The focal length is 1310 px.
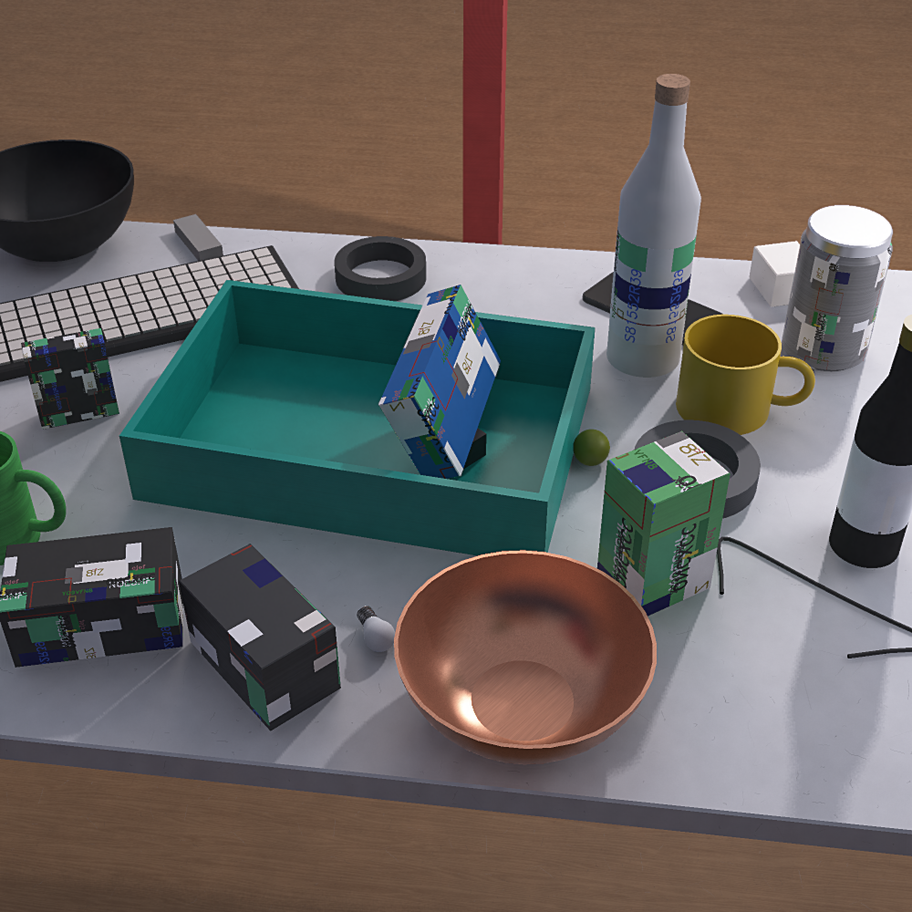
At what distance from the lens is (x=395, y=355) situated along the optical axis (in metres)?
1.33

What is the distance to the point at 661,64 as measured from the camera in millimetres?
3523

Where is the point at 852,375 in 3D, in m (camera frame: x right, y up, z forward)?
(0.404, 0.082, 1.332)

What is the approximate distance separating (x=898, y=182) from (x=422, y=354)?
2.20 metres

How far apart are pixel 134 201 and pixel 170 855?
5.675 feet

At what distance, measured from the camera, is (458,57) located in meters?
3.56

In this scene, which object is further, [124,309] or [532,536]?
[124,309]

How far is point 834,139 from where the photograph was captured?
10.426ft

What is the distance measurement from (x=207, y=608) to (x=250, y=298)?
1.451 feet

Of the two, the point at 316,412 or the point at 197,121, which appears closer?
the point at 316,412

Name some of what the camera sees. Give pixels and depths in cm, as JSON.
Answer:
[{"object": "box", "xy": [70, 378], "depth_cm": 124.1}, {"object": "ball", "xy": [591, 447], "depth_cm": 120.0}]

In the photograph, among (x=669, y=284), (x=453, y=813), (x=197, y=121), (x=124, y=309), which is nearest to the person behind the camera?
(x=669, y=284)

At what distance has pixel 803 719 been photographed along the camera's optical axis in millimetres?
995

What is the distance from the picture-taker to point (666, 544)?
3.378 ft

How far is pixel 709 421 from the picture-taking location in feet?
4.11

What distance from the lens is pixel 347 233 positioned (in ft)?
9.32

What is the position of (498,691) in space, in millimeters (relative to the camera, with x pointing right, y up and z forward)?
(33, -183, 1011)

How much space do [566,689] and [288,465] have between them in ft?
1.00
